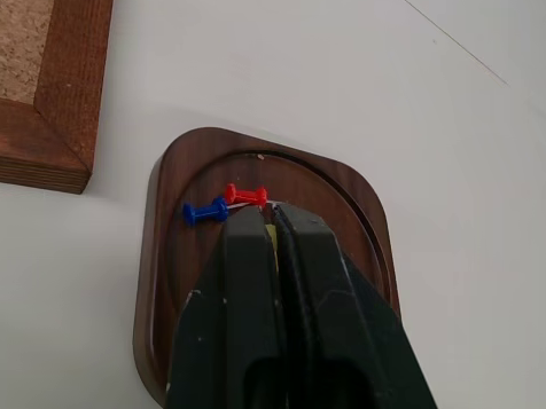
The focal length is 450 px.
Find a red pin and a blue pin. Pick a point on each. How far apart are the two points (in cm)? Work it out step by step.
Red pin: pixel (231, 196), depth ≈ 14.5 cm
Blue pin: pixel (189, 213), depth ≈ 13.7 cm
Difference in the image plane ≈ 1.4 cm
Depth difference = 14.5 - 13.7 = 0.8 cm
Total distance = √(difference in the image plane² + depth difference²) = √(1.4² + 0.8²) = 1.6 cm
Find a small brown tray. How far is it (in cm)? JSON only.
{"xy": [205, 159], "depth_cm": 14.8}
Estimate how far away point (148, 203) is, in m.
0.142
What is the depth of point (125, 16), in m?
0.166
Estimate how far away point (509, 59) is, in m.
0.322
